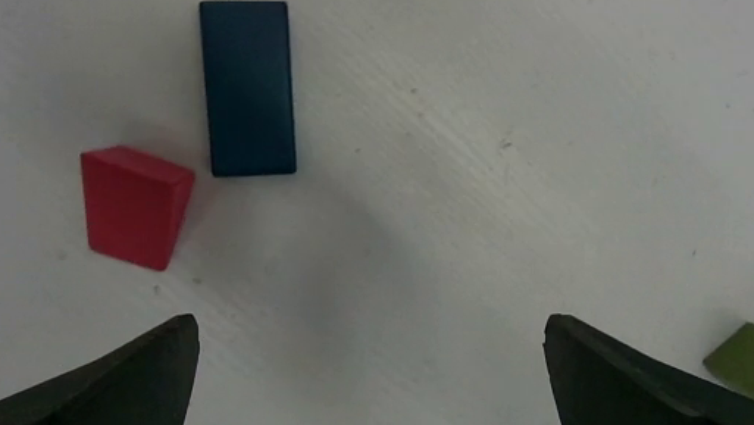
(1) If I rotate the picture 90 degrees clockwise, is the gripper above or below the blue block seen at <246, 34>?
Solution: Below.
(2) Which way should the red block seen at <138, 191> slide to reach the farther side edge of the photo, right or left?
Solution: Right.
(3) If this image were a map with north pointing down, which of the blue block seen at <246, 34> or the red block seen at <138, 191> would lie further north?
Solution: The red block.
